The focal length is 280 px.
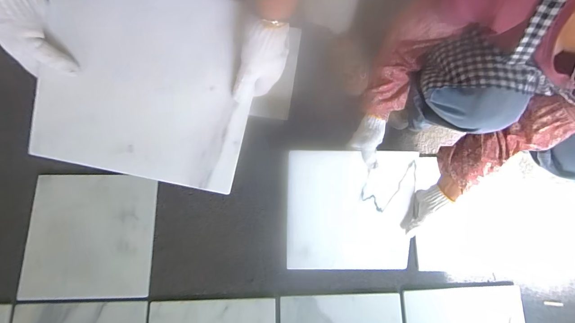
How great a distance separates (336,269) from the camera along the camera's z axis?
2.362 feet

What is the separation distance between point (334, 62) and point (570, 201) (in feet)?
2.502

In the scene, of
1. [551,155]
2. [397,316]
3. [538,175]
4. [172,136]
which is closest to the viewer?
[172,136]

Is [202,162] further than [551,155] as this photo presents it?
No

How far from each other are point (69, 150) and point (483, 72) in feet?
2.181

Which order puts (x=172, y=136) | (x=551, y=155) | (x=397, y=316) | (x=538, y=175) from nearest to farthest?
1. (x=172, y=136)
2. (x=551, y=155)
3. (x=397, y=316)
4. (x=538, y=175)

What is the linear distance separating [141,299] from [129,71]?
0.540m

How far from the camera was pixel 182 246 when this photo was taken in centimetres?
72.3

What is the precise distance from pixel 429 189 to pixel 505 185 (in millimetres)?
320

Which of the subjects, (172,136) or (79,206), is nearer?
(172,136)

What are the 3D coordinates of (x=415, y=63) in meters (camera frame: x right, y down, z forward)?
(0.261, -0.200, 0.574)

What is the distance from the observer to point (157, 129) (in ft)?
1.521

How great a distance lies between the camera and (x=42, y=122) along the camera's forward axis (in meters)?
0.421

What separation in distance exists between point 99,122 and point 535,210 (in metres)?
1.044

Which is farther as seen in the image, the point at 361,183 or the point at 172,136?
the point at 361,183

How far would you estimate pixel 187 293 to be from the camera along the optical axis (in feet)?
2.278

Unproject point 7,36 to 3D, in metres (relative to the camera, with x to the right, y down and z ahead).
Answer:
(-0.365, -0.163, 0.367)

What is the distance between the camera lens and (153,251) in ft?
2.363

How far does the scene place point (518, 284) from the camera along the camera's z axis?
717 millimetres

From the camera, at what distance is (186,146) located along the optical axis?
1.546 ft

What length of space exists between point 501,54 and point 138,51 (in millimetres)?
585

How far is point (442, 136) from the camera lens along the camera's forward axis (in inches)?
31.88

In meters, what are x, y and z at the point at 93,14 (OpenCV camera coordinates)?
(-0.287, -0.218, 0.417)
